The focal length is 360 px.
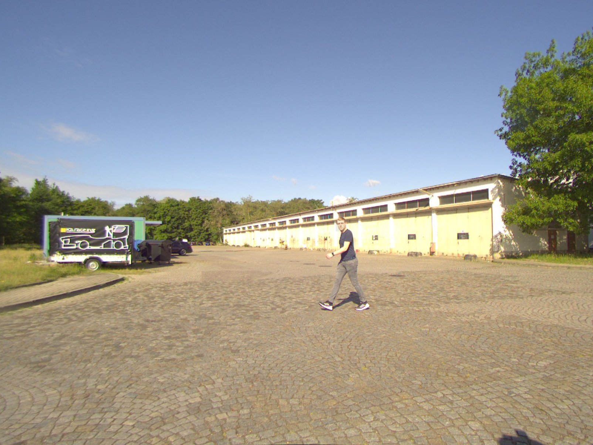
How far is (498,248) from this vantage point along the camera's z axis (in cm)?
2487

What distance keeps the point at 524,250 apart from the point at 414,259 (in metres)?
9.13

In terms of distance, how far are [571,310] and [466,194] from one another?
26600 mm

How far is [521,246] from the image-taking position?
84.6 feet

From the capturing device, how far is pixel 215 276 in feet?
46.2

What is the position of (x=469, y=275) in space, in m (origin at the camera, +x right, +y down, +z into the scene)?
(6.63, 1.95, 13.77)

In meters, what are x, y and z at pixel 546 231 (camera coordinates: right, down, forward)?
(18.75, 0.62, 26.87)

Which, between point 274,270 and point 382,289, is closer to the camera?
point 382,289

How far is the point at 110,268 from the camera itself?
1707cm

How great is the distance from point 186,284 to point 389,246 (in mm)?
27563

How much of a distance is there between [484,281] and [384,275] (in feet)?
11.6

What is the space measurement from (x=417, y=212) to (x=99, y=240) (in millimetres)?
25411

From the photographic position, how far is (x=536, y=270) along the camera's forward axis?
1543 centimetres

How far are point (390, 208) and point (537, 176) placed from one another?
1521 centimetres

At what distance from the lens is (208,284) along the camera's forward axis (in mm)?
11522

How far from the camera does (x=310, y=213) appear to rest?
54894mm

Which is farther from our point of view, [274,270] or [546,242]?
[546,242]

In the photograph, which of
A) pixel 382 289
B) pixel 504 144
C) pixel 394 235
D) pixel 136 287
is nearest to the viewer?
pixel 382 289

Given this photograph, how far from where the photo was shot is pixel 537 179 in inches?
855

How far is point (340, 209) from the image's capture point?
4669 centimetres

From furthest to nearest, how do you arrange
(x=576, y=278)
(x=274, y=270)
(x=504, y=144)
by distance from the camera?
1. (x=504, y=144)
2. (x=274, y=270)
3. (x=576, y=278)

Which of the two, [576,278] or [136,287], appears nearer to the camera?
[136,287]

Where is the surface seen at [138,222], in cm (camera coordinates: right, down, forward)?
(-1133, -1, 2654)
